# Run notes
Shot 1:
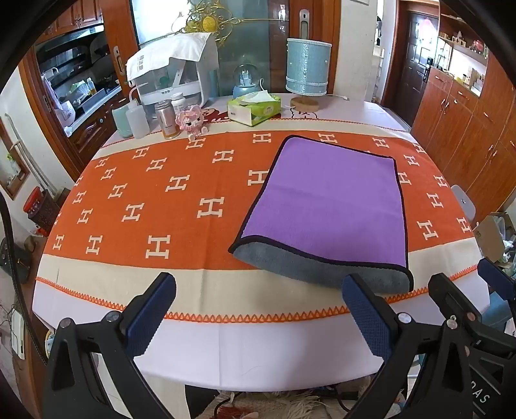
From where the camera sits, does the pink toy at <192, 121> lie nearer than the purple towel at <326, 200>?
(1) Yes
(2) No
(2) No
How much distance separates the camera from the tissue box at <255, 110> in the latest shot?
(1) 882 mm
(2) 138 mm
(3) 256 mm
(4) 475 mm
(4) 475 mm
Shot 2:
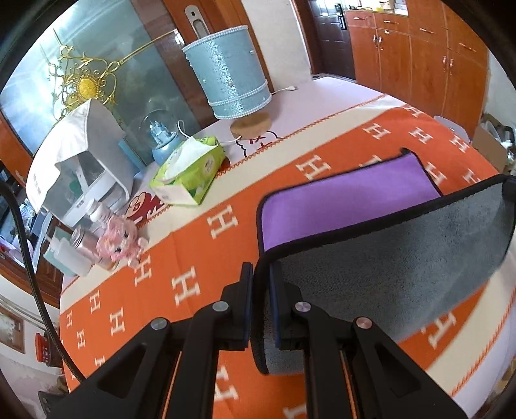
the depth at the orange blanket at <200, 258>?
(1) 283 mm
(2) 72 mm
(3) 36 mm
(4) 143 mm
(1) 283 mm
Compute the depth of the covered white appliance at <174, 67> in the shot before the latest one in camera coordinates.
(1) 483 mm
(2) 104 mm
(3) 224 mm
(1) 483 mm
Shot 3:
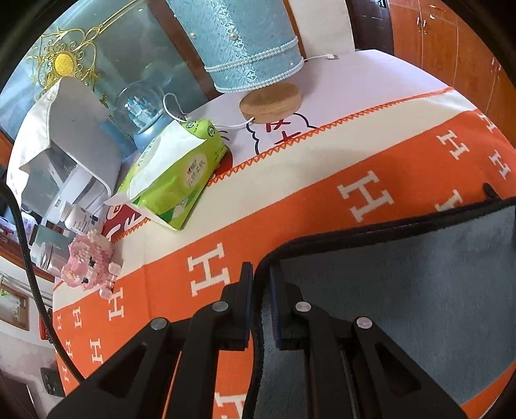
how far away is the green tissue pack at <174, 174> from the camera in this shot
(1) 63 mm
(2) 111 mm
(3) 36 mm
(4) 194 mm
(4) 194 mm
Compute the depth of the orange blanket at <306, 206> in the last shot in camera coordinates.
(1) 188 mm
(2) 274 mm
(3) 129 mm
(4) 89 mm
(1) 188 mm
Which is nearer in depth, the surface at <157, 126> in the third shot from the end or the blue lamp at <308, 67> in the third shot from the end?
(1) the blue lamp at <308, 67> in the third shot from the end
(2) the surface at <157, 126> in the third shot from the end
(1) the blue lamp at <308, 67> in the third shot from the end
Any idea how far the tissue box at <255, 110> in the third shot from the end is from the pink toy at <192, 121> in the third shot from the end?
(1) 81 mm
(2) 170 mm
(2) 170 mm
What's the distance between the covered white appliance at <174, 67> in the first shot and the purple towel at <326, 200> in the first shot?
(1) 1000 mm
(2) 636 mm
(2) 636 mm
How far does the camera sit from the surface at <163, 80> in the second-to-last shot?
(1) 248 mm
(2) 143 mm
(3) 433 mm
(3) 433 mm
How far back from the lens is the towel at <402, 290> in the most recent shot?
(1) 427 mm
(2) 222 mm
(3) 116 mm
(3) 116 mm
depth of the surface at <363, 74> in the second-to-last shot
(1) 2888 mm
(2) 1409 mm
(2) 1409 mm
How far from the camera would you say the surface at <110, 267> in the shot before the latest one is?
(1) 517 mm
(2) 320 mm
(2) 320 mm
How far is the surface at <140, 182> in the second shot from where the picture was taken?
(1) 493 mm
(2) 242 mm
(1) 493 mm
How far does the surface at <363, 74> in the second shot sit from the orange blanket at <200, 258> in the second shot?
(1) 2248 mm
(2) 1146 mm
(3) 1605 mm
(1) 2248 mm
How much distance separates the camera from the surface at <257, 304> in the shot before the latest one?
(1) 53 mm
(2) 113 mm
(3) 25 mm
(2) 113 mm
